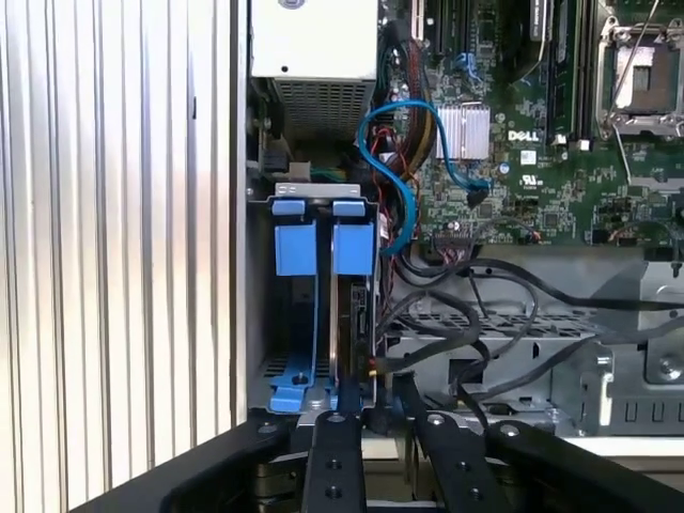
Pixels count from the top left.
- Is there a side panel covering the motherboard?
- No, the motherboard is exposed.
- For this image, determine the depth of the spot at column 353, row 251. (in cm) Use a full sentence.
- The distance from the camera to the spot at column 353, row 251 is 22.2 centimeters.
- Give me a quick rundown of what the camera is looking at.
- It's a top-down view into an open Dell computer chassis, with a green motherboard at the upper right and a metal box with a perforated side at the top. Blue plastic drive-bay parts sit in the middle, with black and blue cables running beside them. A ridged metallic surface fills the left side, and the black gripper reaches in from the bottom.
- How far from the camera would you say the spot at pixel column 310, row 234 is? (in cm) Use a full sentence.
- Measured from the camera, the spot at pixel column 310, row 234 is 22.1 centimeters away.
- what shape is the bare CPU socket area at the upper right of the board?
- Roughly square, with a metal frame
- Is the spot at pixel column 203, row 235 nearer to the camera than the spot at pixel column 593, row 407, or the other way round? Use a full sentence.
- Weighing the spot at pixel column 593, row 407 against the spot at pixel column 203, row 235 for camera distance, the nearer is the spot at pixel column 593, row 407.
